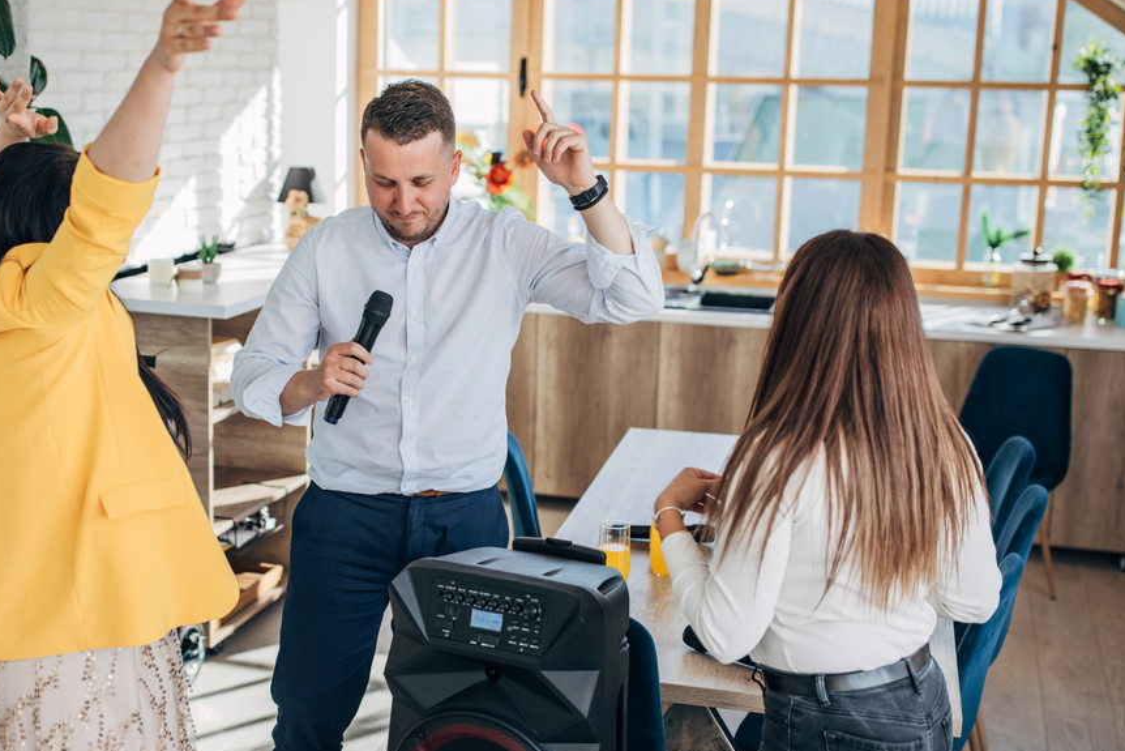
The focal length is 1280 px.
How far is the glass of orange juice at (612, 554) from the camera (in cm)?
263.1
